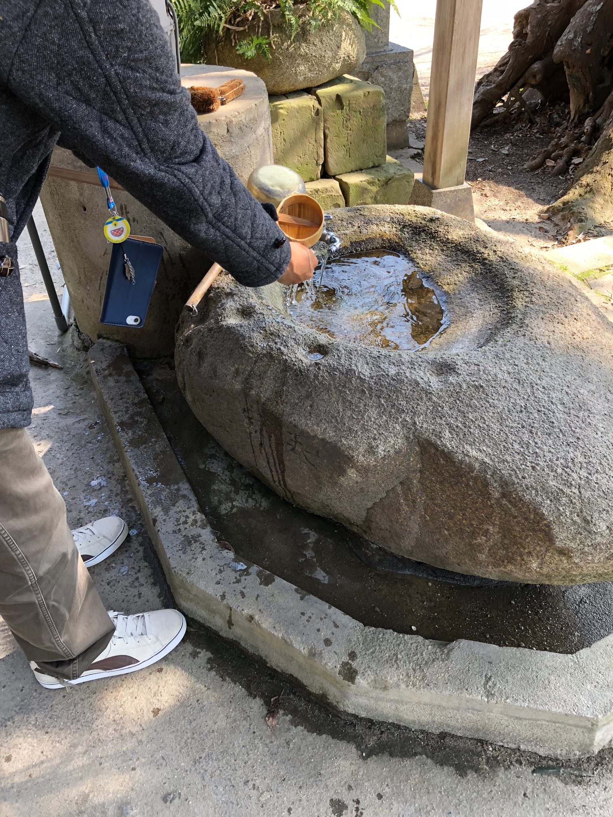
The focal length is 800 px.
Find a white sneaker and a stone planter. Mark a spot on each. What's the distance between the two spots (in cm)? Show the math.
White sneaker: at (129, 647), depth ≈ 137.1 cm
Stone planter: at (297, 54), depth ≈ 232.4 cm
Offset across the image ≈ 146.8 cm
Depth offset = 232.4 − 137.1 = 95.3 cm
Distance = √(offset across the image² + depth offset²) = √(146.8² + 95.3²) = 175.0 cm
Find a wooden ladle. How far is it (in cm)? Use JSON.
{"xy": [217, 268], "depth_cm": 155.0}
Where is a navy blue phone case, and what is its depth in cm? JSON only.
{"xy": [127, 291], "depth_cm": 137.6}
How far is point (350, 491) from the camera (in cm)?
129.2
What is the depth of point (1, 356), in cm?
106.6
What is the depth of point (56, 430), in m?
1.823
